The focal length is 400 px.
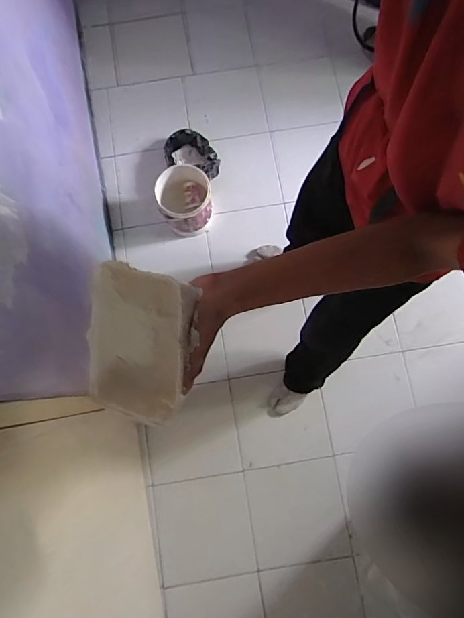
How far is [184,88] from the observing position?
1.610 meters

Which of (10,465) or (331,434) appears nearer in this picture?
(10,465)

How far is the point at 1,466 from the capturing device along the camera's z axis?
55.4cm

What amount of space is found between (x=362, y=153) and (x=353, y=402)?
3.171ft

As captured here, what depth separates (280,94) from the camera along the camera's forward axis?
1623 mm

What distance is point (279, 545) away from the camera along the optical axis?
4.235 feet

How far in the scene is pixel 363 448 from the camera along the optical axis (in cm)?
136.9

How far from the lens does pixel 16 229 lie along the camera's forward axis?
0.721 metres

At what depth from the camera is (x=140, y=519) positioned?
1.232 m

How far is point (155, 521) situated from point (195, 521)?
0.127 meters

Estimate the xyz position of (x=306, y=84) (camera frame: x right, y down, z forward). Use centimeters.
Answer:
(30.6, -92.9, 163.9)

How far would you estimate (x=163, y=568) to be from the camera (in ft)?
4.089

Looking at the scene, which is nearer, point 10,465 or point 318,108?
point 10,465

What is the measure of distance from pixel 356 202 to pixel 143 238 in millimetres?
1004

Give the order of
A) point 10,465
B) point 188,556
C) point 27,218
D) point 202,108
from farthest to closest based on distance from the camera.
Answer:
point 202,108
point 188,556
point 27,218
point 10,465

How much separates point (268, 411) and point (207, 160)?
0.946 meters

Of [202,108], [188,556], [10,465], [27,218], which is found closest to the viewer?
[10,465]

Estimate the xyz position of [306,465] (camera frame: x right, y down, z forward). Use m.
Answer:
(0.252, 0.528, 1.339)

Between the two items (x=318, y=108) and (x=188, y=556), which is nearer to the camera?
(x=188, y=556)

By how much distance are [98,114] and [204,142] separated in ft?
1.428

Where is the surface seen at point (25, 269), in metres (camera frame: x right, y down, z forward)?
(-0.378, -0.073, 0.726)

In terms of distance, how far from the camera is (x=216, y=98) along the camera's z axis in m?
1.597

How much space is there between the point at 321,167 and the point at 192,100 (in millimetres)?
968
